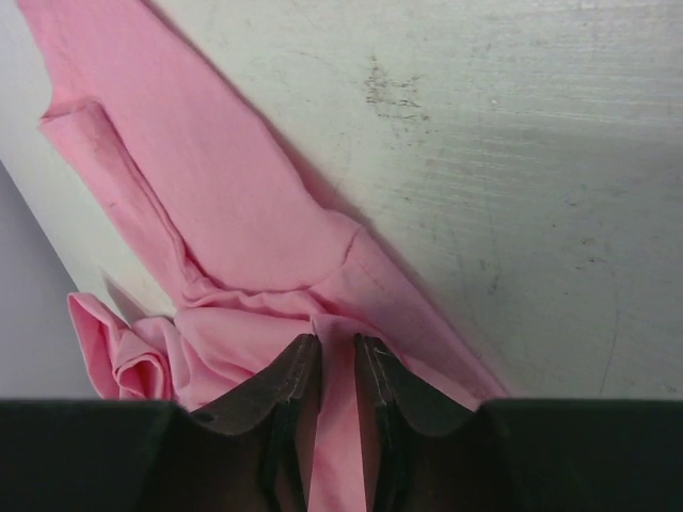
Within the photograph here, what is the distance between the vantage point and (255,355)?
185mm

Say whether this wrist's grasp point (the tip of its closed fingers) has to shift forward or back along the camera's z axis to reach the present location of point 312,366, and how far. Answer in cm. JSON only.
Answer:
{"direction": "back", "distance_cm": 3.7}

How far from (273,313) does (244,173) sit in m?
0.060

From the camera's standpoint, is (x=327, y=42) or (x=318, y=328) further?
(x=318, y=328)

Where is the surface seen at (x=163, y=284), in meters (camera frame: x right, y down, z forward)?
(-0.097, 0.016, 0.232)

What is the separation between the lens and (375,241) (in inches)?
5.08

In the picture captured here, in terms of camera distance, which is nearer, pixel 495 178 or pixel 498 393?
pixel 495 178

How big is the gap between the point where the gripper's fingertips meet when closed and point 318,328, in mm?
9

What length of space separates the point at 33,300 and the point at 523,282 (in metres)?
0.609

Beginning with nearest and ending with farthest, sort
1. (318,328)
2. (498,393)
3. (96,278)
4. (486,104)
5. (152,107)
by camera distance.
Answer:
(486,104) → (498,393) → (318,328) → (152,107) → (96,278)

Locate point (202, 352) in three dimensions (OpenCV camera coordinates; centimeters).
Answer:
(-6.9, 4.9, 21.0)

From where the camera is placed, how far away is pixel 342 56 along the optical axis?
10.2 cm

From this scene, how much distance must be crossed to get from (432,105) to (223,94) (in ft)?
0.243

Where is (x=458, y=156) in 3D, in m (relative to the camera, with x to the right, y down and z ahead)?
(0.027, -0.023, 0.096)

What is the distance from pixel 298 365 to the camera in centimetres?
9.5

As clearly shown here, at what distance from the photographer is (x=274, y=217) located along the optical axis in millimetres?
154

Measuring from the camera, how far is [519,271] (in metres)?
0.103

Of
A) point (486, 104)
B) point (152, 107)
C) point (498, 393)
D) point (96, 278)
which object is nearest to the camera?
point (486, 104)

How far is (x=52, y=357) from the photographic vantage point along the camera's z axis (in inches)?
22.41

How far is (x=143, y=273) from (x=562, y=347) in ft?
0.976

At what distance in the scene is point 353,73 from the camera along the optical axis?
0.103 m

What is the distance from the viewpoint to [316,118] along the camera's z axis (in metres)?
0.119

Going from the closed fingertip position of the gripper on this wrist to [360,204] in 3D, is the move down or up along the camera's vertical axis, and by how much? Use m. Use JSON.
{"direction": "up", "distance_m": 0.034}

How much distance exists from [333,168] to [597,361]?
0.283 ft

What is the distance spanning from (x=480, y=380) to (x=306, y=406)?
0.063 m

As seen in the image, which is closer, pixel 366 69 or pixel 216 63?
pixel 366 69

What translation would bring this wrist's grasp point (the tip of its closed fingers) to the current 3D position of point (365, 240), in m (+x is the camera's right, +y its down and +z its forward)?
(0.011, -0.023, -0.020)
